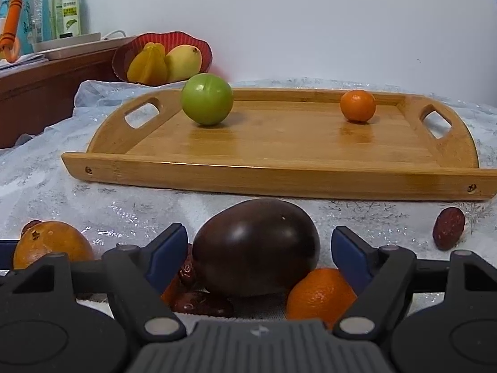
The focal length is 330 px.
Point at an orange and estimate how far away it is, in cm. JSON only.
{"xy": [358, 106], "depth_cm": 36.9}
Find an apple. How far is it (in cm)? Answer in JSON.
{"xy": [206, 95], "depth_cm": 36.1}
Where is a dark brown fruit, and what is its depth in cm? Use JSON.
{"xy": [261, 245], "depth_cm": 14.4}
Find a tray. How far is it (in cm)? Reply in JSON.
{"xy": [283, 142], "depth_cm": 33.6}
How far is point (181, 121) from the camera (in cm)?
40.9
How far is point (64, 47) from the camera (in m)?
0.591
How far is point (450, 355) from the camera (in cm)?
4.4
